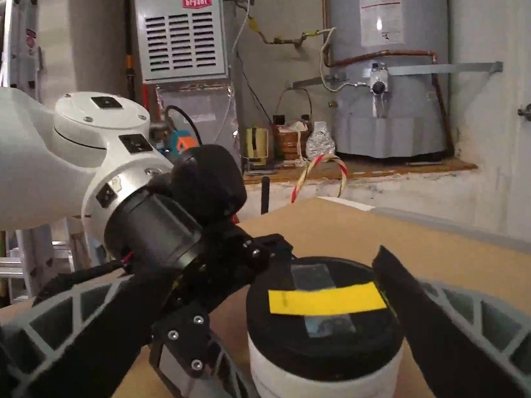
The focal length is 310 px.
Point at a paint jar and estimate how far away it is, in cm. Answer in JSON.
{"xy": [323, 371], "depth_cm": 10.4}
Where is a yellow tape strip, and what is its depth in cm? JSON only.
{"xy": [357, 298], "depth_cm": 12.9}
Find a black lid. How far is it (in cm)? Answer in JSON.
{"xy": [343, 355], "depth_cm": 10.2}
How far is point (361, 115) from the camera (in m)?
1.489
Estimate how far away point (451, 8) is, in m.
1.447
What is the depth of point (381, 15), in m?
1.343
